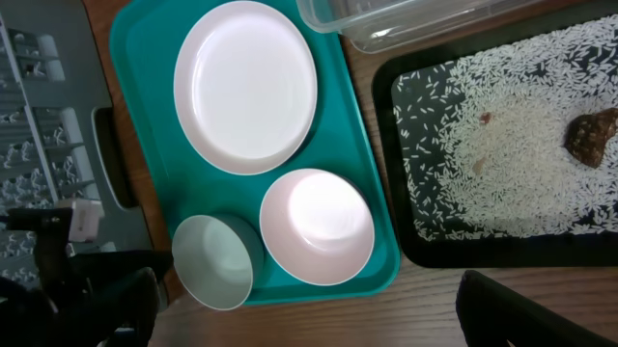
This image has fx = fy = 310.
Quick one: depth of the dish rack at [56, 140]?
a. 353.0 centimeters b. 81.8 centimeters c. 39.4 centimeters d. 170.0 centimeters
c. 39.4 centimeters
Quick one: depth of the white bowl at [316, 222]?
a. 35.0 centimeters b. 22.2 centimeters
a. 35.0 centimeters
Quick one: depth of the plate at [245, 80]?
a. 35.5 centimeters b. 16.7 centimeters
a. 35.5 centimeters
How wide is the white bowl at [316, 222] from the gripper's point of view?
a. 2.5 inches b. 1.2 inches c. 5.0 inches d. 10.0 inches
c. 5.0 inches
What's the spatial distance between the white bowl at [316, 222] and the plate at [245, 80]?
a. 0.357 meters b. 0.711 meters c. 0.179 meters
c. 0.179 meters
